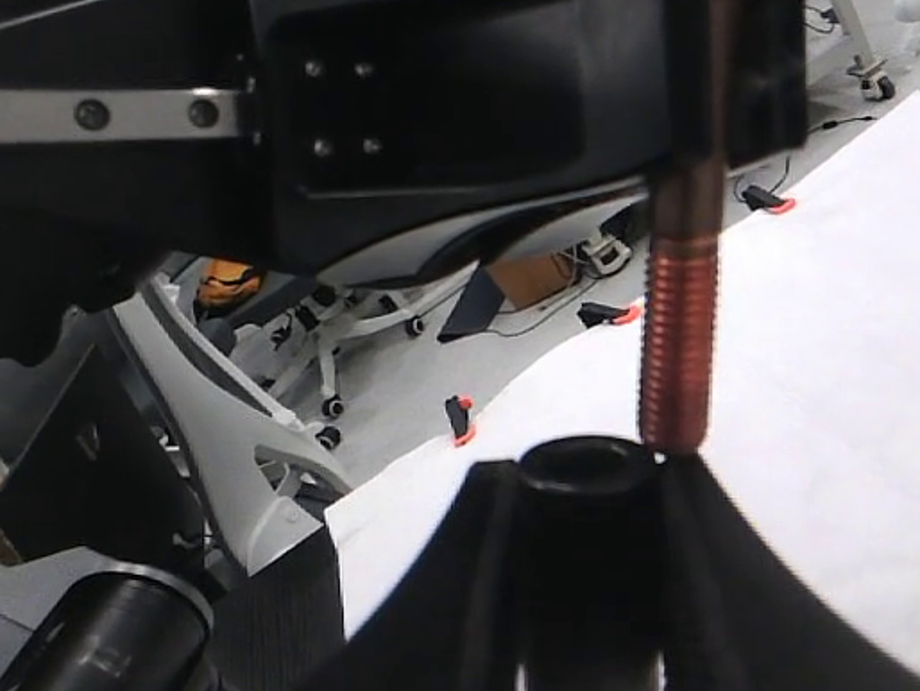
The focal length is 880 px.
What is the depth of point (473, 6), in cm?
12.4
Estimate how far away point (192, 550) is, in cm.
119.1
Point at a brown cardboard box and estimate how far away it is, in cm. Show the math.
Pixel: (534, 278)
Edge pixels: (500, 286), (573, 276)
Size in pixels = √((573 - 500)² + (286 - 276)²) = 74 px
Real size ≈ 22.1 cm
Depth = focal length · real size / size in pixels = 880 · 22.1 / 74 = 262.8 cm
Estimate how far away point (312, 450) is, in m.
1.163
